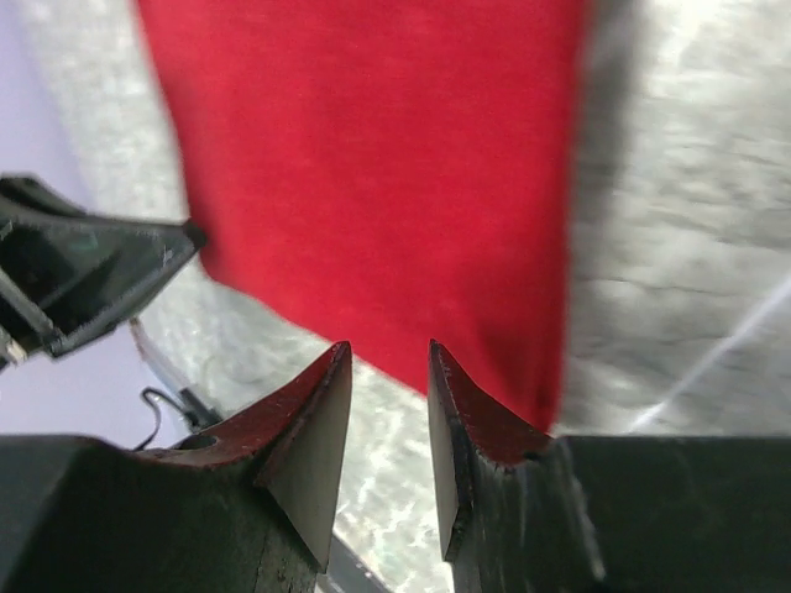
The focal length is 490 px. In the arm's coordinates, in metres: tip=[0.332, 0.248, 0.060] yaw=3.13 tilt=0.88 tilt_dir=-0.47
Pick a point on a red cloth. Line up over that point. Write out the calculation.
Red cloth: pixel (375, 145)
Going straight down, the gripper lands at: (456, 317)
Gap right in the picture ≈ -0.037 m
Gap up in the picture ≈ 0.053 m
Picture right, in the arm's axes = (cos(yaw), sin(yaw)) = (cos(3.13), sin(3.13)) = (-1.000, 0.012)
Picture up, in the arm's axes = (-sin(yaw), cos(yaw)) = (-0.012, -1.000)
Move = gap right × picture right + gap up × picture up = -0.037 × (-1.000, 0.012) + 0.053 × (-0.012, -1.000) = (0.036, -0.053) m
Target = tip + move = (0.332, 0.248) + (0.036, -0.053) = (0.368, 0.195) m
Distance to move = √(0.036² + (-0.053)²) = 0.064 m
Already lined up (within 0.02 m)? 0.064 ≥ 0.02, so no
